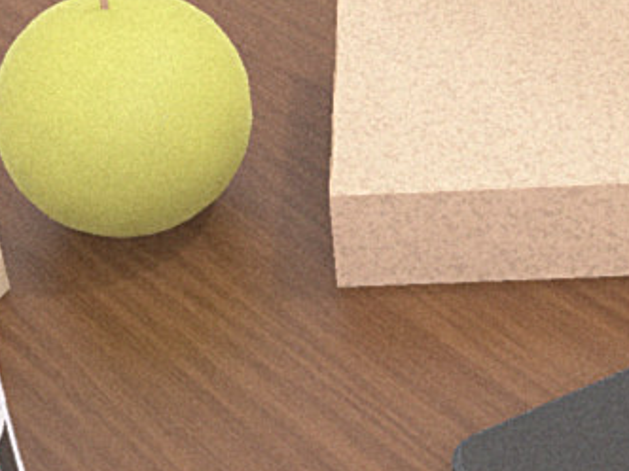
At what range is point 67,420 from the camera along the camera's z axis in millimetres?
400

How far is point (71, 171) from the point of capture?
1.379 ft

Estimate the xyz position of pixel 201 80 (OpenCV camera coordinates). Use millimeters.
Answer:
(-33, -45, 425)

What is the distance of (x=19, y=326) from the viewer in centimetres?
43.3

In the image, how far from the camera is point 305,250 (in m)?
0.450

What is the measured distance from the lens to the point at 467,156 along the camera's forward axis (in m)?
0.423

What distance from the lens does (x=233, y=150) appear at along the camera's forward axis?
1.441 feet

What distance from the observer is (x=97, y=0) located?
0.435m

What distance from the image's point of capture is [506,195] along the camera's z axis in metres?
0.412

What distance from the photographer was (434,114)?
1.447 ft
